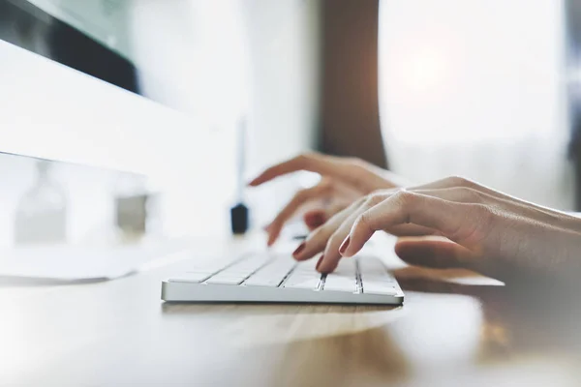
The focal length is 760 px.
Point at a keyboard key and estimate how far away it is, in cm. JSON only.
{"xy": [191, 278], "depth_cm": 36.0}
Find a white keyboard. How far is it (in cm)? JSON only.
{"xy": [286, 282], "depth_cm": 36.5}
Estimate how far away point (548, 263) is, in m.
0.401
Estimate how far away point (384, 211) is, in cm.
40.0
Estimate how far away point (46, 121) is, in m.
0.448
